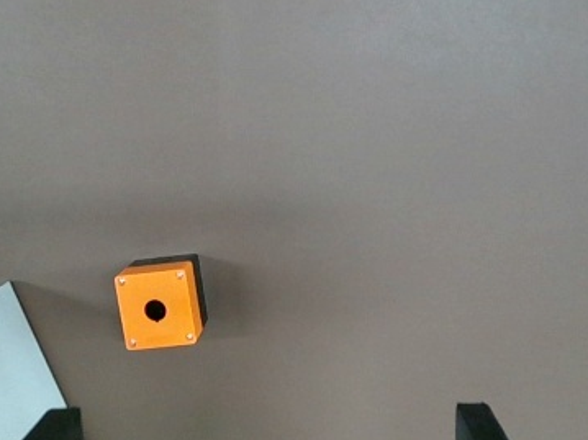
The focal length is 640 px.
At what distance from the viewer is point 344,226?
67.5cm

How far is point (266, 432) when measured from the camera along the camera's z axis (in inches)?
28.82

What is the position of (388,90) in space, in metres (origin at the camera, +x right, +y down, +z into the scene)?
(0.097, -0.133, 0.641)

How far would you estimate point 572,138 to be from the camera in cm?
63.9

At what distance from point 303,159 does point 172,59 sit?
0.558ft

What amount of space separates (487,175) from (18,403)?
0.529 metres

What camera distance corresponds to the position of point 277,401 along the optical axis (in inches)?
28.46

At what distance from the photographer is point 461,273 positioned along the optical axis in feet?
2.222

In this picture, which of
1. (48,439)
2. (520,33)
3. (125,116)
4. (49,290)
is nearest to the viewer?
(48,439)

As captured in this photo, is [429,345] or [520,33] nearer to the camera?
[520,33]

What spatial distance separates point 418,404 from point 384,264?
6.57 inches

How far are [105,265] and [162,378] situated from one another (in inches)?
5.63

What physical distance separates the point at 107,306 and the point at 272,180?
0.765ft

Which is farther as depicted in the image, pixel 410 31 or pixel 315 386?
pixel 315 386

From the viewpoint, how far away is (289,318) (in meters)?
0.701

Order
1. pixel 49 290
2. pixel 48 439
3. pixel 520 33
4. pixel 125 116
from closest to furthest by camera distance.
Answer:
pixel 48 439 → pixel 520 33 → pixel 125 116 → pixel 49 290

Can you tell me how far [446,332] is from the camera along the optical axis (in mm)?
692

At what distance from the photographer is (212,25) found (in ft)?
2.097

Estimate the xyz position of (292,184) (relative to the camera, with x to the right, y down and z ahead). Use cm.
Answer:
(-0.1, -3.9, 66.9)

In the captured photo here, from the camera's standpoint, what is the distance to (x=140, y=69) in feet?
2.144

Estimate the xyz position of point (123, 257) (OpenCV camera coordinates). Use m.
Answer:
(-0.185, 0.040, 0.698)

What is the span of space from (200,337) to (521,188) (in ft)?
1.252
